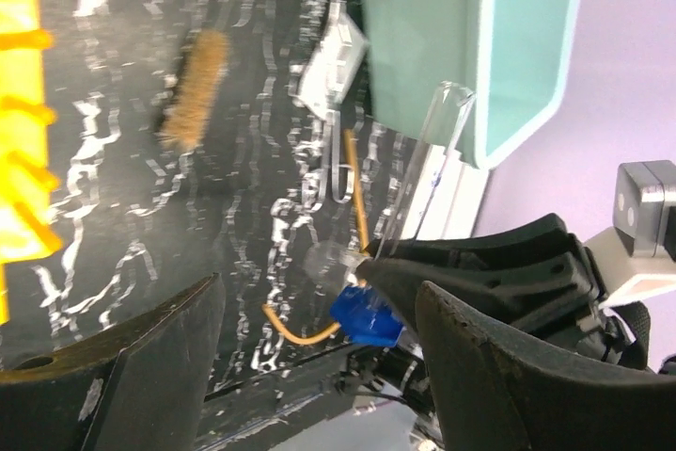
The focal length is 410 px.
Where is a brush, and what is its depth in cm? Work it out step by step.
Position in the image: (181, 134)
Endpoints: (178, 83), (215, 97)
Size in the image = sqrt((215 - 178)^2 + (97 - 83)^2) = 40 px
Actual size ≈ 2.8 cm
Depth = focal length * actual size / size in the image = 410 * 2.8 / 40 = 28.7 cm
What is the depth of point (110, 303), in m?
0.323
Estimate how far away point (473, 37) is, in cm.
32.4
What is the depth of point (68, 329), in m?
0.305
